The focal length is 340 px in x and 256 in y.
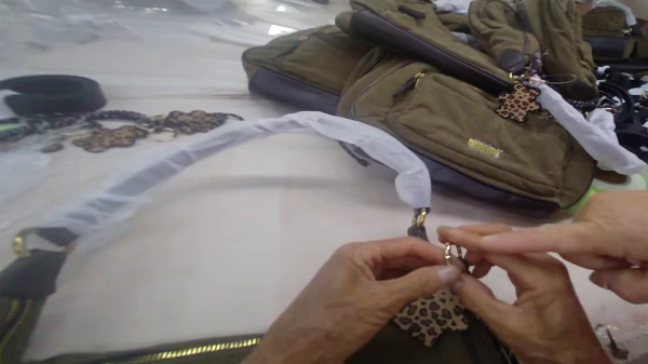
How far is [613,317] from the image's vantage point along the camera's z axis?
27.7 cm

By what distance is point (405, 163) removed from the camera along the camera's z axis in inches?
12.49

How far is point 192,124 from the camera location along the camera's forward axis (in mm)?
503

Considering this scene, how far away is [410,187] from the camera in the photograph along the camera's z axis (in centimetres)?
31.6

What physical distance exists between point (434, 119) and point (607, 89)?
0.60 meters

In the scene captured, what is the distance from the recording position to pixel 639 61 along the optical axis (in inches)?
38.00

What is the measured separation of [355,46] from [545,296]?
49.3 cm

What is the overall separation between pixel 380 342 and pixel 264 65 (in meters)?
0.45

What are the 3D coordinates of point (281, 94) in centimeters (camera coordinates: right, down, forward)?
(-5.8, -16.3, 49.9)

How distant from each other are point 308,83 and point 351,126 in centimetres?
18.8

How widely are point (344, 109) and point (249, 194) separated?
6.26 inches

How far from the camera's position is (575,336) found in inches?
7.00

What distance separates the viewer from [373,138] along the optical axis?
326 millimetres

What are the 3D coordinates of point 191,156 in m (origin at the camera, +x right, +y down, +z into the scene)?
(-0.116, -0.034, 0.371)

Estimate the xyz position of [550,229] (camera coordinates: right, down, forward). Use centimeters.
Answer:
(13.4, 4.1, 18.2)

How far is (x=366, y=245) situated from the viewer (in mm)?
229

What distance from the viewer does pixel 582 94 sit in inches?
14.98

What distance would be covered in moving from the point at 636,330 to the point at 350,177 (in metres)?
0.36
